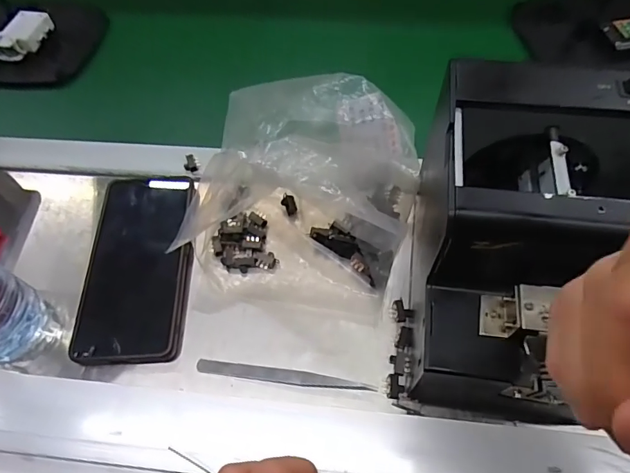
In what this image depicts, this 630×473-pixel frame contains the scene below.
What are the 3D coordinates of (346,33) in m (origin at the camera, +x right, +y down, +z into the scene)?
(0.042, -0.265, 0.589)

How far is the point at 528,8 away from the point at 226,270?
456mm

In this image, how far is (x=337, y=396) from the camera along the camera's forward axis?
1.065 ft

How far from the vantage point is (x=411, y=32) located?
573mm

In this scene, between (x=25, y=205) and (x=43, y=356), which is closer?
(x=43, y=356)

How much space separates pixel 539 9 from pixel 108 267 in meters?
0.529

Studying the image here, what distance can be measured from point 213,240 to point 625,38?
464 mm

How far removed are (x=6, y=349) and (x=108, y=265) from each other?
0.307 ft

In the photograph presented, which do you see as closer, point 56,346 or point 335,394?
point 335,394

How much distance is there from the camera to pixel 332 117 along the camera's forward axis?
1.236 feet

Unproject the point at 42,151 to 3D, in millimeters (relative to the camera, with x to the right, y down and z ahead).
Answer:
(-303, -94, 500)

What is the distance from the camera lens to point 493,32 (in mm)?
523

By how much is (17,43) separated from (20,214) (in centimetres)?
19.3

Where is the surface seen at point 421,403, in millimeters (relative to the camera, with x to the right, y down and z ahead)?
(73, 115, 311)

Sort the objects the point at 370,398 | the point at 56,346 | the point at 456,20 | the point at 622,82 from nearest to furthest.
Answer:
the point at 622,82
the point at 370,398
the point at 56,346
the point at 456,20

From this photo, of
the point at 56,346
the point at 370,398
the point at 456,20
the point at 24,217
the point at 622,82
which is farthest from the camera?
the point at 456,20

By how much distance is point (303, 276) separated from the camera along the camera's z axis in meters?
0.370

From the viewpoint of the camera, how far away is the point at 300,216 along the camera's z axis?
40.1cm

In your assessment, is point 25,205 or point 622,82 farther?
point 25,205

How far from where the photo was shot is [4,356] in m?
0.342

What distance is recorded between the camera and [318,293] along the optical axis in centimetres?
36.0

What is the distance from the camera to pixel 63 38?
0.546 m

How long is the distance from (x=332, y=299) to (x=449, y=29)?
0.393 metres
